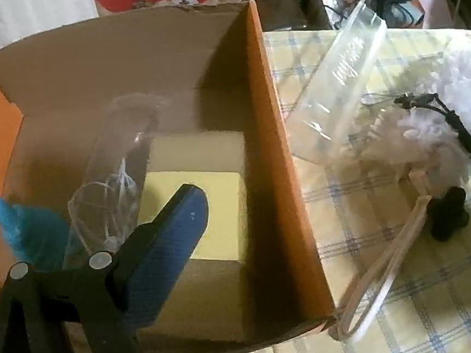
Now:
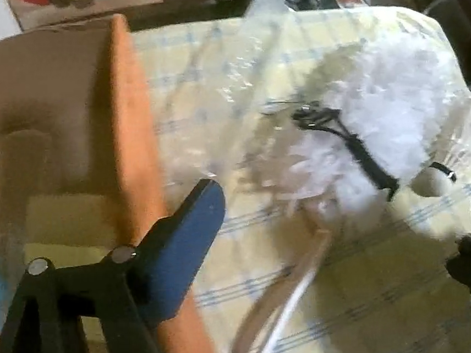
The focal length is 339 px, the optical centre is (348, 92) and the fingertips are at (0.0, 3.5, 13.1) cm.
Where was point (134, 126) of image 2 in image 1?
[273, 87]
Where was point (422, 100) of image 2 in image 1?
out of view
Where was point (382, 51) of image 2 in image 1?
[462, 53]
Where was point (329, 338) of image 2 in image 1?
[423, 294]
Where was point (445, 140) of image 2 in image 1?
out of view
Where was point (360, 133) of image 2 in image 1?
[456, 110]
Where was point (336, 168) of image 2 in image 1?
[439, 137]
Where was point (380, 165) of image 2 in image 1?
out of view
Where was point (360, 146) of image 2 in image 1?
[457, 120]
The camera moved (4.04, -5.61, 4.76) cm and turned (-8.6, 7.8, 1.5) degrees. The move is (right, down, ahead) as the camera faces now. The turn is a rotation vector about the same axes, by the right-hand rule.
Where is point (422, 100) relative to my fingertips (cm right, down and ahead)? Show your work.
Same point in image 1: out of view, so can't triangulate
Depth ≈ 27.1 cm
Right of the camera = (x - centre x) * depth / focal length = (422 - 348) * 27.1 / 339 = 5.9 cm
Down from the camera = (y - centre y) * depth / focal length = (100 - 92) * 27.1 / 339 = 0.6 cm
Offset = (right, down, depth) - fingertips = (5.9, 0.6, 27.1) - (0.0, 3.5, 13.1) = (5.9, -2.9, 14.0) cm
Between the fingers? no
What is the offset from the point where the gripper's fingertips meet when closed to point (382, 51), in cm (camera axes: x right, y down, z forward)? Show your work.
Same point in image 1: (462, 53)
Lens distortion: small
Corrected for the turn = (462, 53) rotated by (8.6, -7.8, -1.5) degrees = (413, 0)
Disparity in y = 0 - 51 = -51 px
Pixels from centre = 0 - 92 = -92 px
Depth = (focal length * move down - pixels from centre * move ahead) / disparity = (339 * (-5.61) - (-92) * 4.76) / (-51) = (-1901.79 - (-437.92)) / (-51) = -1463.87 / (-51) = 28.7 cm
Right of the camera = (x - centre x) * depth / focal length = (382 - 348) * 28.7 / 339 = 2.9 cm
Down from the camera = (y - centre y) * depth / focal length = (51 - 92) * 28.7 / 339 = -3.5 cm
Offset = (right, down, depth) - fingertips = (2.9, -3.5, 28.7) - (0.0, 3.5, 13.1) = (2.9, -7.0, 15.6) cm
Between the fingers? no
